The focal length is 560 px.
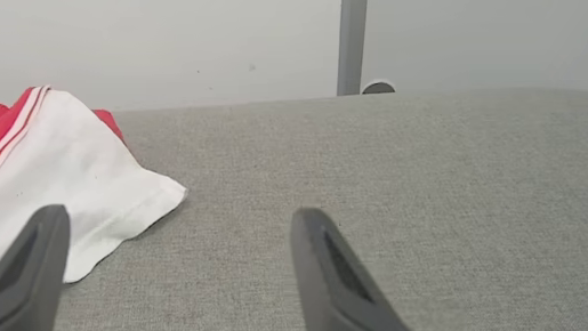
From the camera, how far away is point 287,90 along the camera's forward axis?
698 millimetres

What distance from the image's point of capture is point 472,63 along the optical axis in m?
0.765

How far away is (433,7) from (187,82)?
306 millimetres

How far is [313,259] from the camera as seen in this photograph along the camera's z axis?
96mm

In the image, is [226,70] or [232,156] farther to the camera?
[226,70]

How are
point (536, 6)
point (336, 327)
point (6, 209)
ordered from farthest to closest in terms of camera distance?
point (536, 6) > point (6, 209) > point (336, 327)

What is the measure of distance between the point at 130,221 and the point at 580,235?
0.237m

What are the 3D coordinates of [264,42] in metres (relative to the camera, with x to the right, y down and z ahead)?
(-0.036, -0.144, 0.664)

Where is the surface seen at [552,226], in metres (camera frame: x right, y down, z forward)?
(0.135, 0.032, 0.331)

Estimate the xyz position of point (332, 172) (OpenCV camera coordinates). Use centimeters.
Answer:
(2.3, 0.4, 36.5)

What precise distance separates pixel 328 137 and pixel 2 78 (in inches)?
17.51

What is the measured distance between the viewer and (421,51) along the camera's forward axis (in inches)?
29.38

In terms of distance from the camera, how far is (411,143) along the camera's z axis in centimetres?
40.7

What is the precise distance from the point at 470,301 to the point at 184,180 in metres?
0.174

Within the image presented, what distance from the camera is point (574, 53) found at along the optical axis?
0.777 m

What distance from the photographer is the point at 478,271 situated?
297 millimetres

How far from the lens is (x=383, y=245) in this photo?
12.12 inches

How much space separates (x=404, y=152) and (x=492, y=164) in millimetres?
53

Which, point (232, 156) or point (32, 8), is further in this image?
point (32, 8)

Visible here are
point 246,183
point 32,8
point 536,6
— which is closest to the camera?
point 246,183

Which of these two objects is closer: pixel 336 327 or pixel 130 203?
pixel 336 327

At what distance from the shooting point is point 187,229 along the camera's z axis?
0.309m

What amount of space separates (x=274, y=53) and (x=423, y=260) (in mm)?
423
